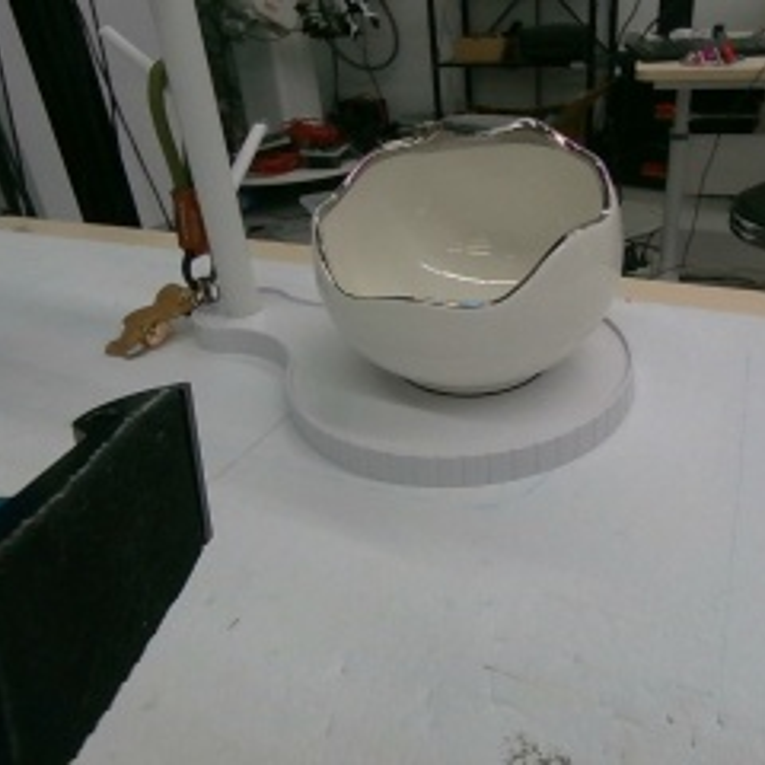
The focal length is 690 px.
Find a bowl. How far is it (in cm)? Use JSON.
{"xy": [466, 227], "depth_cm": 33.4}
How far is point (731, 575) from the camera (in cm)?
22.8
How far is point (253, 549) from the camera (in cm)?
25.2
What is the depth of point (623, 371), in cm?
31.5
